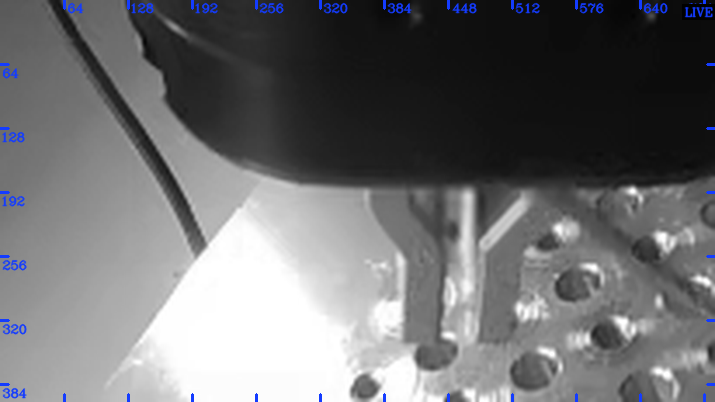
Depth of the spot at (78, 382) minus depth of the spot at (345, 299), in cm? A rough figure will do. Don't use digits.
one hundred eleven centimetres
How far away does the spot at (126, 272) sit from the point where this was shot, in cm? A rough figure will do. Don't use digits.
one hundred forty-five centimetres
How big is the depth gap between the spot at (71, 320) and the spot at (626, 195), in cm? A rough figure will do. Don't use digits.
one hundred twenty-two centimetres
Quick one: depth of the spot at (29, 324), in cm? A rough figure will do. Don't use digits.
one hundred forty-six centimetres
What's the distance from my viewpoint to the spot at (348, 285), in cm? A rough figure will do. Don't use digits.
twenty-one centimetres
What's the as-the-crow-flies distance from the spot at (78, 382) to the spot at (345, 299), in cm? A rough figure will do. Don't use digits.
one hundred eighteen centimetres
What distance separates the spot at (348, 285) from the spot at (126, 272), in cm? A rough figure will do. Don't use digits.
one hundred twenty-eight centimetres
